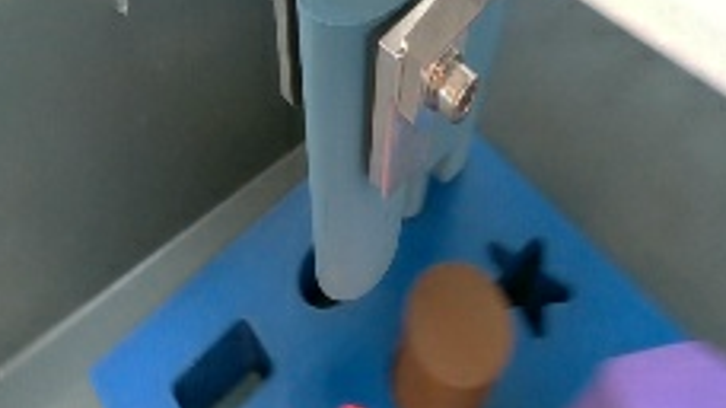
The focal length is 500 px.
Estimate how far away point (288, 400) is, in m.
0.23
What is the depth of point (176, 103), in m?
0.29
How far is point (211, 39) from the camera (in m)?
0.29
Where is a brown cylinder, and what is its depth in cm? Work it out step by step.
Location: (456, 333)
Edges: (403, 344), (506, 364)
Apparent size = √((506 − 403)² + (364 − 344)²) = 105 px
Actual size ≈ 3.8 cm
Depth = focal length × actual size ÷ apparent size = 500 × 3.8 ÷ 105 = 18.1 cm
